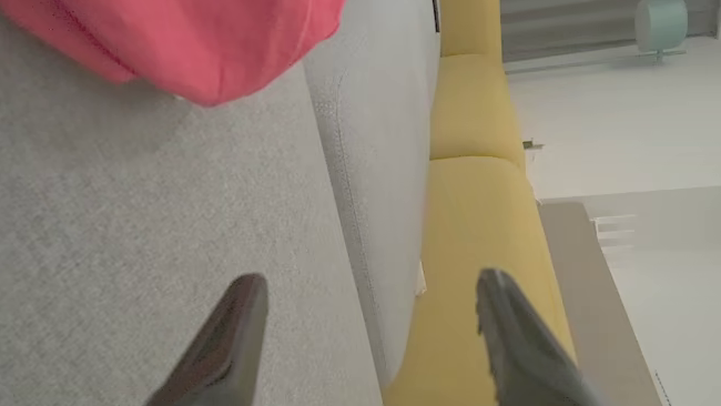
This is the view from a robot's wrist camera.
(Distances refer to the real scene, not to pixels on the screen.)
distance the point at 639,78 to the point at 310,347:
3.34 metres
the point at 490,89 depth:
2.34 metres
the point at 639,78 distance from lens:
3.12 metres
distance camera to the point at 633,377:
1.30 metres
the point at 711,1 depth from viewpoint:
3.49 metres
